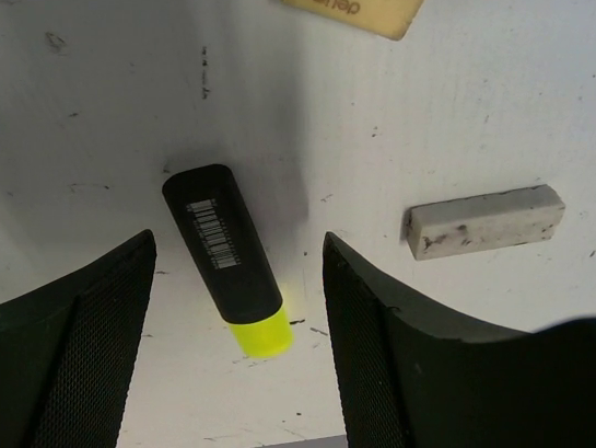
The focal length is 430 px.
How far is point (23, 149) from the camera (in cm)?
13.4
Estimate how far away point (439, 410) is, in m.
0.059
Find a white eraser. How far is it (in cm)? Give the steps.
Position in the image: (518, 217)
Edge pixels: (407, 235), (563, 209)
Span in the image = √((563 - 407)² + (235 - 209)²) = 158 px
True span ≈ 5.7 cm
Depth = focal length · true span / span in the image = 430 · 5.7 / 158 = 15.5 cm
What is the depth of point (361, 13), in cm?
10.2
